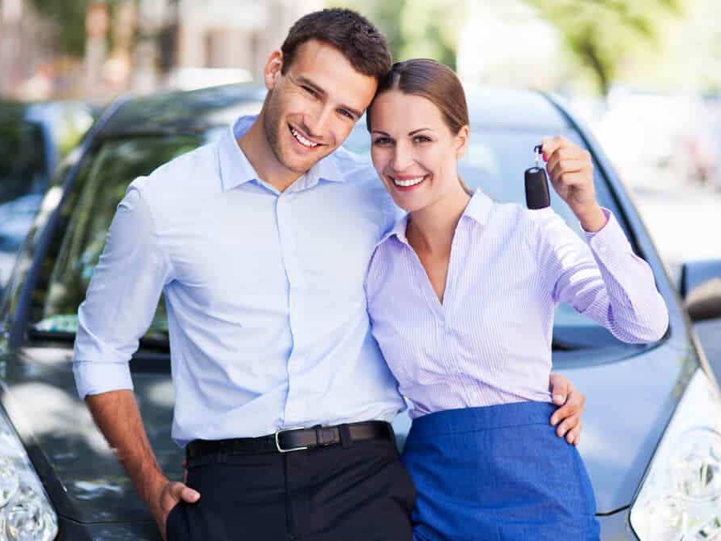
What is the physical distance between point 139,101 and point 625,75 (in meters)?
44.7

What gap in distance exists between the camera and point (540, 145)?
2307 mm

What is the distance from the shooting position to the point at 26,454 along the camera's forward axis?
2807mm

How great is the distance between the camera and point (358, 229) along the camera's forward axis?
2695mm

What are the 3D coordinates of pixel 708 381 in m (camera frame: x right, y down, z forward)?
(0.93, 0.30, 3.11)

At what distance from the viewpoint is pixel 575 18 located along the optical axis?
141 ft

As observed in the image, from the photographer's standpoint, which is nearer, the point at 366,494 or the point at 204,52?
the point at 366,494

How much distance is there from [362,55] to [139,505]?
3.73 feet

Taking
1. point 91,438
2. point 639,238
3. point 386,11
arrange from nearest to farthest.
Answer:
point 91,438 → point 639,238 → point 386,11

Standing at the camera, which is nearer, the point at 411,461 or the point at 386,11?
the point at 411,461

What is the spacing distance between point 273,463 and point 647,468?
915 millimetres

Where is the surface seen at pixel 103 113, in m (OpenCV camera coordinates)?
(-0.92, -0.56, 4.16)

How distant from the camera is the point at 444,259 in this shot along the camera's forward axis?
2.55 meters

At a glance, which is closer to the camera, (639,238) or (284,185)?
(284,185)

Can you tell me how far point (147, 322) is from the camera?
2655 millimetres

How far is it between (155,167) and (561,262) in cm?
183

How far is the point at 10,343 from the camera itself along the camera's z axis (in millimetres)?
3327

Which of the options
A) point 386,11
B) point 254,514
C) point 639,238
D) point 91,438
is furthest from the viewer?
point 386,11

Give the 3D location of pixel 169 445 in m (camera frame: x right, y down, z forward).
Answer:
(-0.47, 0.43, 2.87)

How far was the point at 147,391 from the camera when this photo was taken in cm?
307

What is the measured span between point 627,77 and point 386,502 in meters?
46.5

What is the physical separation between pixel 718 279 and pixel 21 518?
7.47ft

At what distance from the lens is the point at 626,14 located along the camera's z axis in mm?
42321
